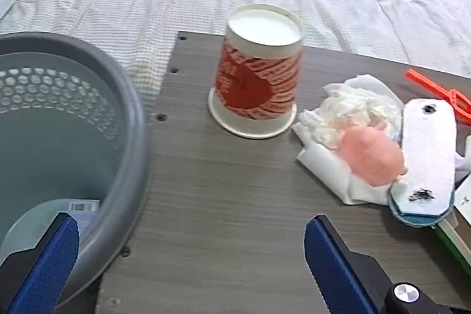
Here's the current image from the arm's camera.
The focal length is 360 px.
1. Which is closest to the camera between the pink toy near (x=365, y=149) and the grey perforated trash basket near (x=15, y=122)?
The pink toy
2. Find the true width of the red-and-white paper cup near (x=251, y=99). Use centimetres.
5.8 cm
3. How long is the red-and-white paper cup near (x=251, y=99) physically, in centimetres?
10.1 cm
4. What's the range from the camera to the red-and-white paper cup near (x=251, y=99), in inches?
9.8 in
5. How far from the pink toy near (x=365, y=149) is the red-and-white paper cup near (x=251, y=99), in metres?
0.088 m
